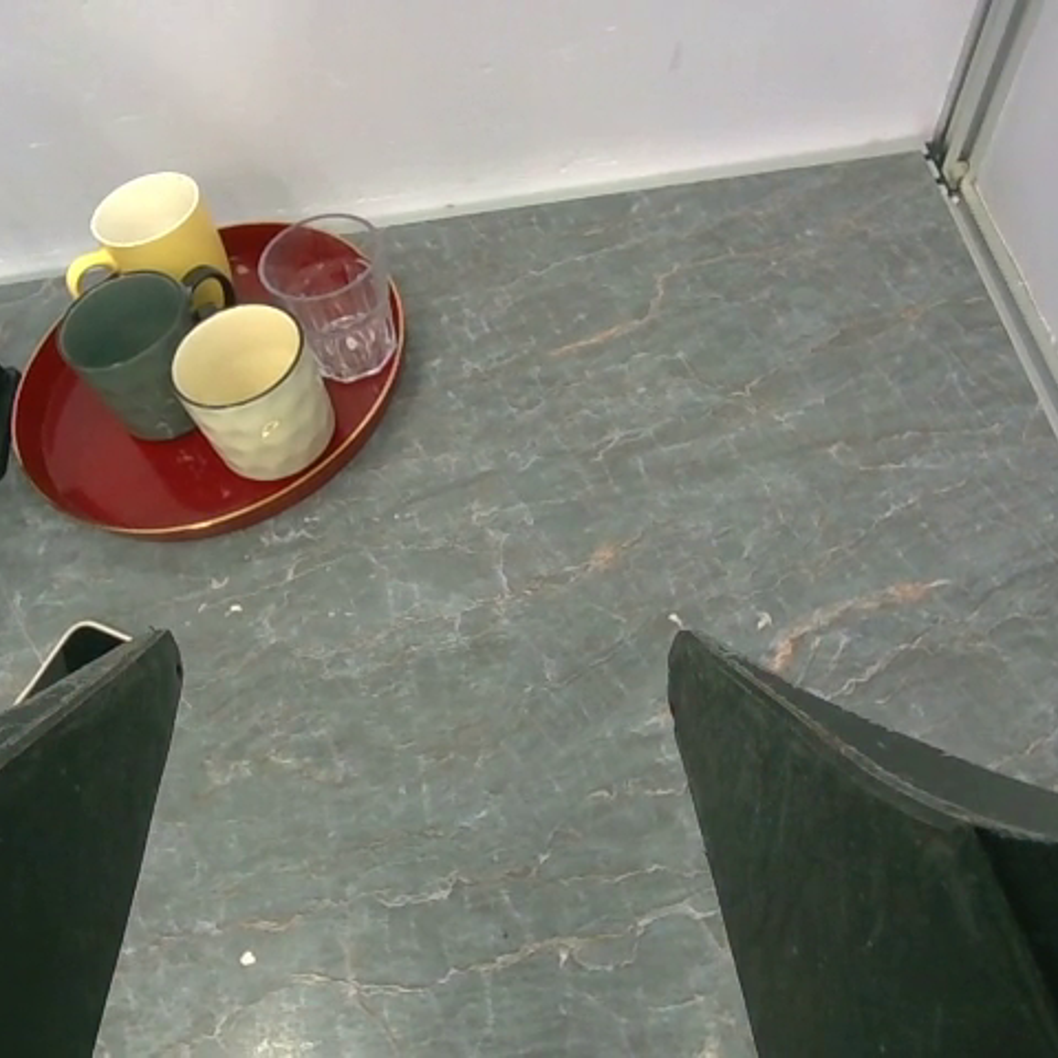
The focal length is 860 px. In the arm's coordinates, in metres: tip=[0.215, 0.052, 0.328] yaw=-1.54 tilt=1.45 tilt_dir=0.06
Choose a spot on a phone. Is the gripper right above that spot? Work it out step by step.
Phone: pixel (87, 640)
Where the gripper would land: (562, 930)
Gap right in the image ≈ -0.280 m
Gap up in the image ≈ 0.174 m
Image right, in the arm's axes = (cos(yaw), sin(yaw)) = (cos(-1.54), sin(-1.54)) = (0.031, -1.000)
Image up, in the arm's axes = (-sin(yaw), cos(yaw)) = (1.000, 0.031)
Move = gap right × image right + gap up × image up = -0.280 × (0.031, -1.000) + 0.174 × (1.000, 0.031) = (0.165, 0.285) m
Goal = tip + move = (0.215, 0.052) + (0.165, 0.285) = (0.380, 0.337) m
Distance to move = √(0.165² + 0.285²) = 0.329 m
Lined up (within 0.02 m)? 0.329 ≥ 0.02, so no
